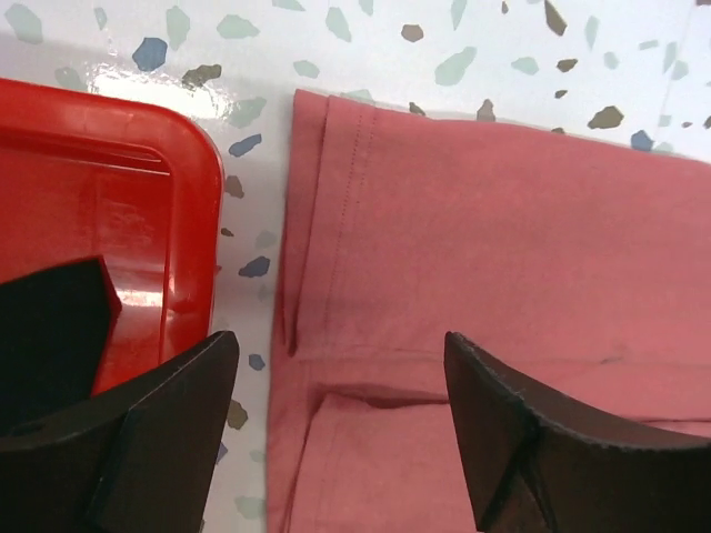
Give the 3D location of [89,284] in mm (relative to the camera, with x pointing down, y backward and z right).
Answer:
(7, -194, -124)

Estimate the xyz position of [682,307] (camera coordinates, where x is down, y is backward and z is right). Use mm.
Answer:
(22, -253, 189)

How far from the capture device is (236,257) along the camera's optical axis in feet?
0.685

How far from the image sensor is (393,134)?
0.208m

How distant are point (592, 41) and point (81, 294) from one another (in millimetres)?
272

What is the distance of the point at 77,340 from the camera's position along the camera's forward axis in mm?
197

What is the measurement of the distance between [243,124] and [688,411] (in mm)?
312

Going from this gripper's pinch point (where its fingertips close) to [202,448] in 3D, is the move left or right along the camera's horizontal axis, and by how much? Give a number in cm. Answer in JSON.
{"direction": "left", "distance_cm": 3.4}

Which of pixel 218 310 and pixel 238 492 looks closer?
pixel 218 310

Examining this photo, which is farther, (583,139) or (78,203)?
(583,139)

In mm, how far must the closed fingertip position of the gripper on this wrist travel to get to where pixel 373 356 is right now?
86

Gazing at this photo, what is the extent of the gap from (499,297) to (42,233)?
22.2 cm

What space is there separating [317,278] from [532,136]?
0.427ft

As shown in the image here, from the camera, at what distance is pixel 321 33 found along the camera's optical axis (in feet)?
0.636

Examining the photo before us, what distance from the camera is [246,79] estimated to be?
19.3 cm

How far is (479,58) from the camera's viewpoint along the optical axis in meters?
0.206

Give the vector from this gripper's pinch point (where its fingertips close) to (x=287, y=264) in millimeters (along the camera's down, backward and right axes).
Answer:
(-27, -65, -29)

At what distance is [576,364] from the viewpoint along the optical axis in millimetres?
251

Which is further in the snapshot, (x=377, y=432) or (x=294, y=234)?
(x=377, y=432)

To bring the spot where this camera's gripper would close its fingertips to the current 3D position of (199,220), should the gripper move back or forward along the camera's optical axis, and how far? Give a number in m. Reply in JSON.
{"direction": "back", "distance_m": 0.021}

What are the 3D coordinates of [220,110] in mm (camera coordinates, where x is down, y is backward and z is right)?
(-72, -194, -64)

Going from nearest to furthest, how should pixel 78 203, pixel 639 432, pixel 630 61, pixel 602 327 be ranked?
1. pixel 639 432
2. pixel 78 203
3. pixel 630 61
4. pixel 602 327

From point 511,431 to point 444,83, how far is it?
6.78 inches

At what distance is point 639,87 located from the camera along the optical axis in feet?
0.725

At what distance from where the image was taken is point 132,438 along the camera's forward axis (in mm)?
79

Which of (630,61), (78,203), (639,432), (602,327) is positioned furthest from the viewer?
(602,327)

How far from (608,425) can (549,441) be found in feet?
0.038
